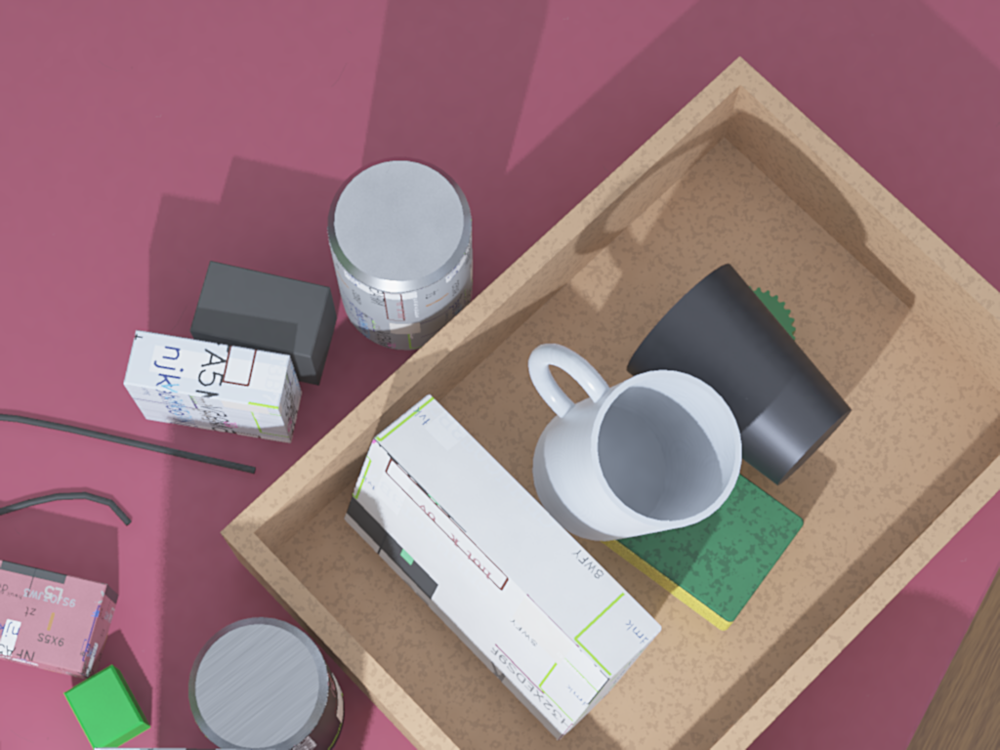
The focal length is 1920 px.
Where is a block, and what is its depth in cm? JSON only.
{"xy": [106, 709], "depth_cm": 99.4}
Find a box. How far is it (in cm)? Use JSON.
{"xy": [214, 386], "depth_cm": 99.5}
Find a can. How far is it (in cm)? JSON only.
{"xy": [265, 689], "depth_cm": 90.2}
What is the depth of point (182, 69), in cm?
112.4
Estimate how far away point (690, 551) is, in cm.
100.8
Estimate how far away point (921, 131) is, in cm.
111.7
